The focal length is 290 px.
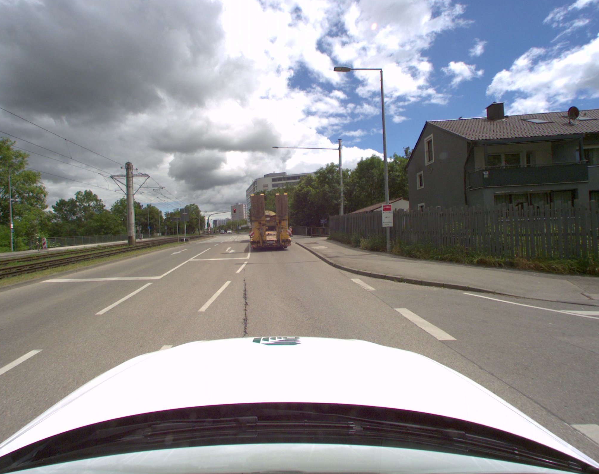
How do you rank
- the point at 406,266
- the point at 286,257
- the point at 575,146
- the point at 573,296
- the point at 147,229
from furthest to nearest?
the point at 147,229 → the point at 575,146 → the point at 286,257 → the point at 406,266 → the point at 573,296

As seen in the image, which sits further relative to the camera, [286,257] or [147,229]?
[147,229]

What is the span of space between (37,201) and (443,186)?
42.4 meters

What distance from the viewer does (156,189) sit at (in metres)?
28.6

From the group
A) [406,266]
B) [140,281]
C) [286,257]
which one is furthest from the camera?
[286,257]

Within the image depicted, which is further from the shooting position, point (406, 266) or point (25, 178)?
point (25, 178)

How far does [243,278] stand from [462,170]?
16.7 meters

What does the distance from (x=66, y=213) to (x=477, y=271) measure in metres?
74.5

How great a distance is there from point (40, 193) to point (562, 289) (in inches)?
1748

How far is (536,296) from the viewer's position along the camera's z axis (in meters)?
6.64

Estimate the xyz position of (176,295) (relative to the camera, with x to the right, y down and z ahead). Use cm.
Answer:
(-284, 132, 635)

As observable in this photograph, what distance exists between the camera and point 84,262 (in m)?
13.5

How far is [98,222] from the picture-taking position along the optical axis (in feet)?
173

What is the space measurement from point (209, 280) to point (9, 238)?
29.8 meters

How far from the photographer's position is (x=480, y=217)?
10.2m

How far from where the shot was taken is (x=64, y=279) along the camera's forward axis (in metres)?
8.60

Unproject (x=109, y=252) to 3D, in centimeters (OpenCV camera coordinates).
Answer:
(-1446, 118, 2061)

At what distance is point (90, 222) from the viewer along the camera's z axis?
170 feet

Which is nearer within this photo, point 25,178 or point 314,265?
point 314,265

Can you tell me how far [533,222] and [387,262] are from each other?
4.33 m

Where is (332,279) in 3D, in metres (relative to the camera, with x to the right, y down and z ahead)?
(0.87, 1.18, 8.24)

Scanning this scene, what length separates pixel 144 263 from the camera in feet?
41.5

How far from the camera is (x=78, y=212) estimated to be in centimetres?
5868
